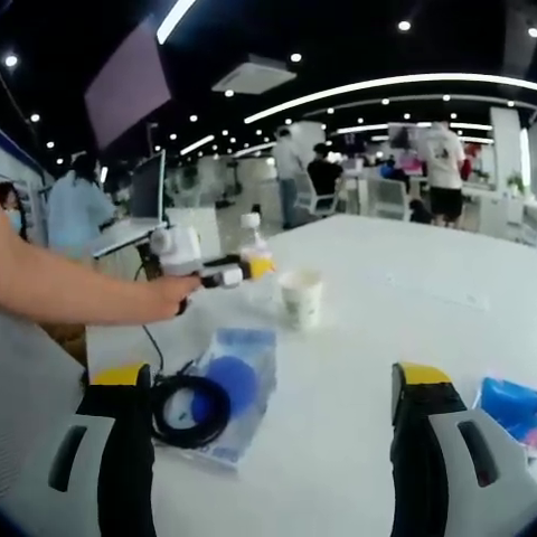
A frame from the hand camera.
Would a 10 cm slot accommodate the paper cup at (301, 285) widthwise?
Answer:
Yes
